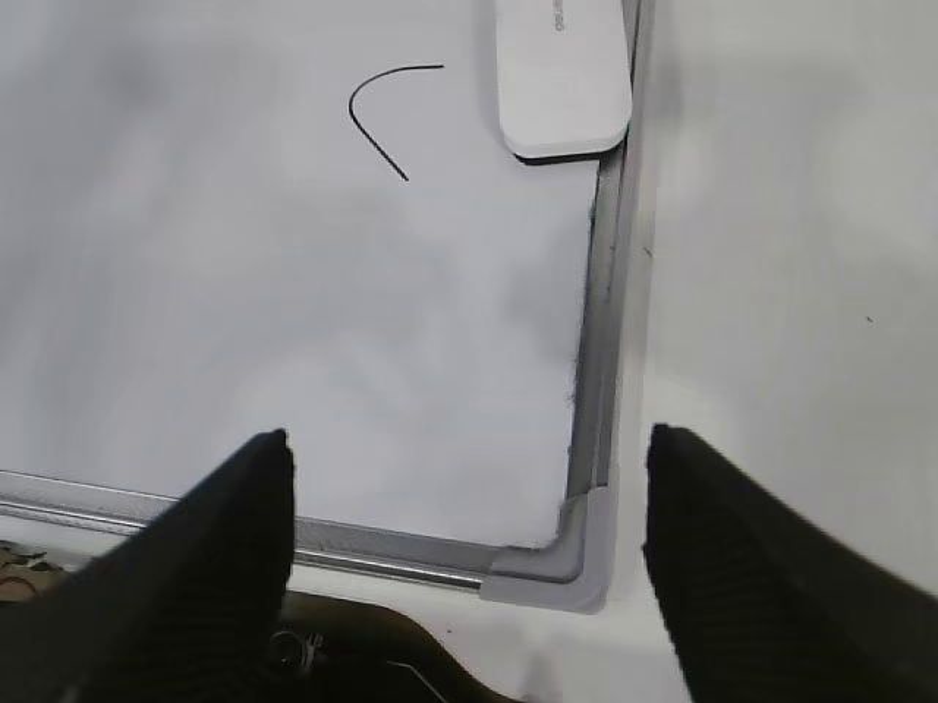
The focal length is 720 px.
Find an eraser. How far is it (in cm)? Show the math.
Position in the image: (564, 72)
Edge pixels: (497, 79), (629, 79)
Apparent span = 629 − 497 = 132 px
True span ≈ 6.2 cm
Depth = focal length × true span ÷ apparent span = 720 × 6.2 ÷ 132 = 33.8 cm
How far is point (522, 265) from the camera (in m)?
0.337
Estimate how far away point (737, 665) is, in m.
0.086
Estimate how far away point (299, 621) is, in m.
0.299
